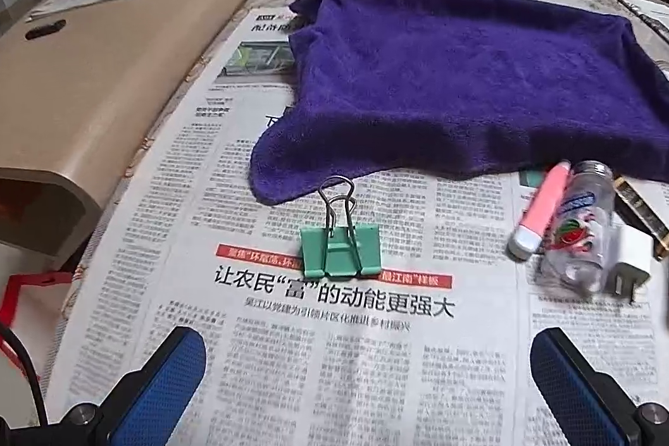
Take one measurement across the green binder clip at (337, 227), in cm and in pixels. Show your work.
Real span ~ 3.9 cm
Opposite edges: (300, 230), (375, 224)
Apparent span = sqrt((375 - 300)**2 + (230 - 224)**2) = 75 px
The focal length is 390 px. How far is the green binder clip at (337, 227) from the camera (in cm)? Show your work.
Depth = focal length * real span / apparent span = 390 * 3.9 / 75 = 20.3 cm
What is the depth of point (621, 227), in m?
0.198
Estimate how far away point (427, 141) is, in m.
0.230
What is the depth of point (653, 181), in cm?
24.9
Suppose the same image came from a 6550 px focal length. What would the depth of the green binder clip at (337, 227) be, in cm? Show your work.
Depth = focal length * real span / apparent span = 6550 * 3.9 / 75 = 340.6 cm
